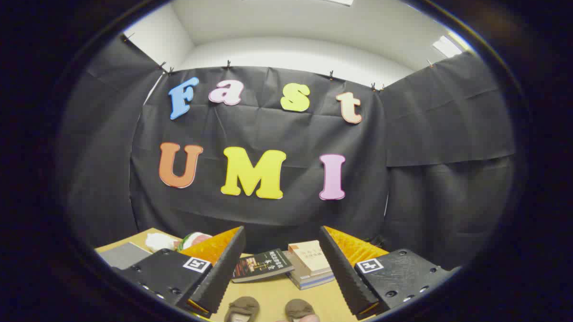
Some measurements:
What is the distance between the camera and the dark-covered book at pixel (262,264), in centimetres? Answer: Somewhere near 47.1 centimetres.
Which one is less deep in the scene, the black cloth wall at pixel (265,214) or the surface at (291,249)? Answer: the surface at (291,249)
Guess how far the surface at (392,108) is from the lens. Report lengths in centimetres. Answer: That's 90.5 centimetres.
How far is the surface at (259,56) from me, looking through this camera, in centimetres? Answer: Roughly 99.9 centimetres from the viewpoint.
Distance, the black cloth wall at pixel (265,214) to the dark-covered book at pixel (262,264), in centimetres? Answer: About 35.6 centimetres.
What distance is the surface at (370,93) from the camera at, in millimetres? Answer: I'd estimate 1034 millimetres.
